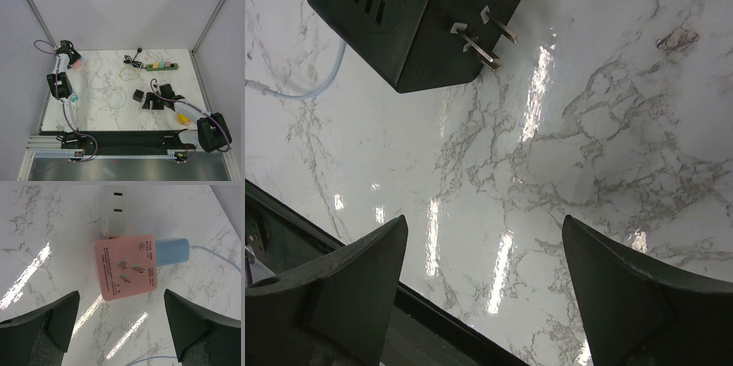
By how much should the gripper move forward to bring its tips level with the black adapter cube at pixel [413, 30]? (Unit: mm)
25

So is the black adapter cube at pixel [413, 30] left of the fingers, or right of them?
left

